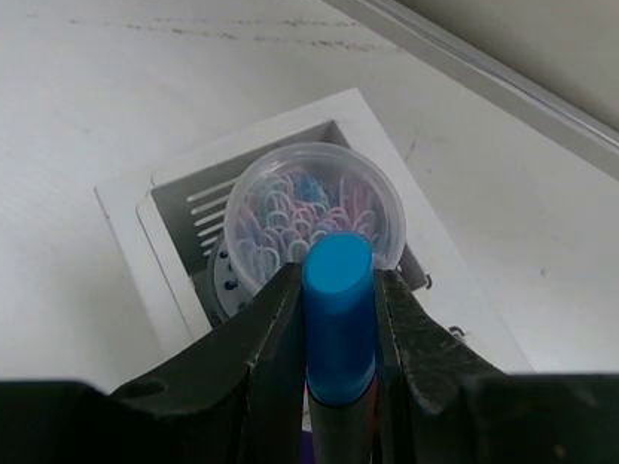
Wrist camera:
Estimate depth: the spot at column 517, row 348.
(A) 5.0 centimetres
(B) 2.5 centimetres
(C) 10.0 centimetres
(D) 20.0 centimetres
(D) 20.0 centimetres

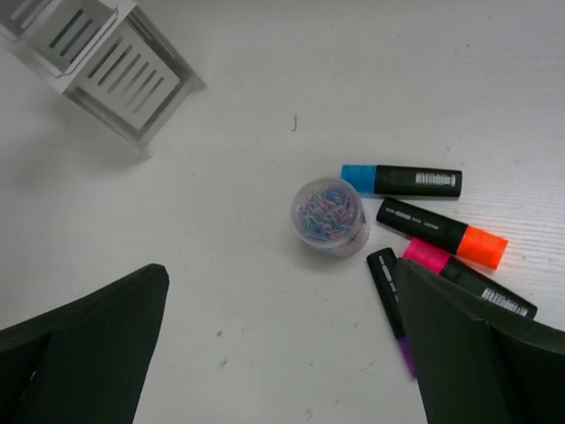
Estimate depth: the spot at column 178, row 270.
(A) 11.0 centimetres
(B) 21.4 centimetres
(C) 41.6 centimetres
(C) 41.6 centimetres

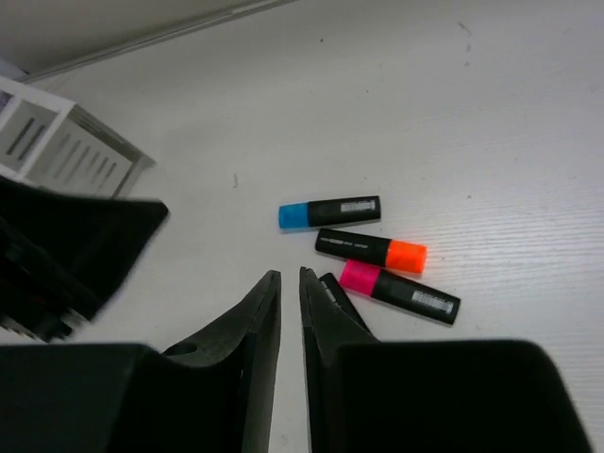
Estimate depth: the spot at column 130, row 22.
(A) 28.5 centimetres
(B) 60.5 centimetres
(B) 60.5 centimetres

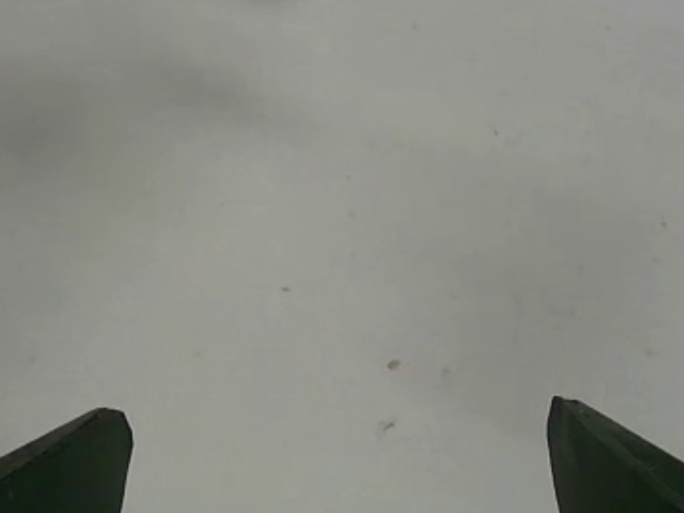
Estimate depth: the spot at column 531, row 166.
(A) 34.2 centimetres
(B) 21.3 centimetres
(A) 34.2 centimetres

